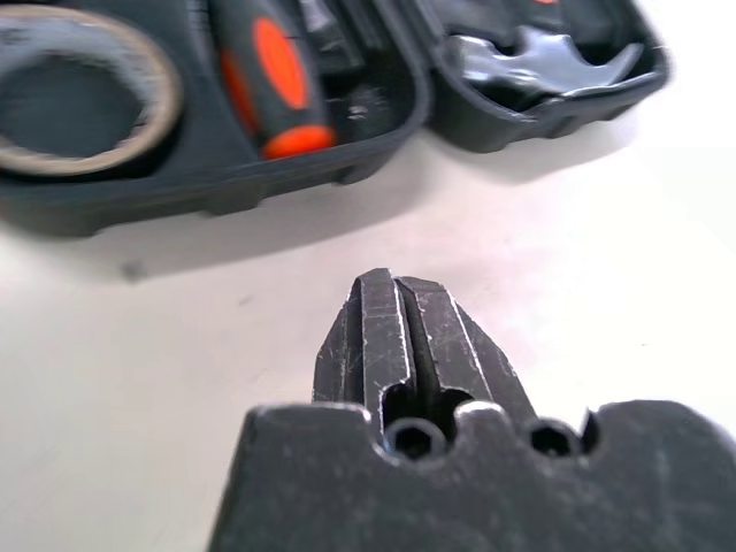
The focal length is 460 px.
### The surface at (x=125, y=260) vs the surface at (x=530, y=334): is the first one nearer the camera?
A) Yes
B) No
A) Yes

### How far from the camera would you say the surface at (x=197, y=316) is?
A) 12.7 inches
B) 8.0 inches
C) 5.0 inches
C) 5.0 inches

### Find out if the surface at (x=439, y=84) is farther than 3 inches from the camera
A) No
B) Yes
B) Yes

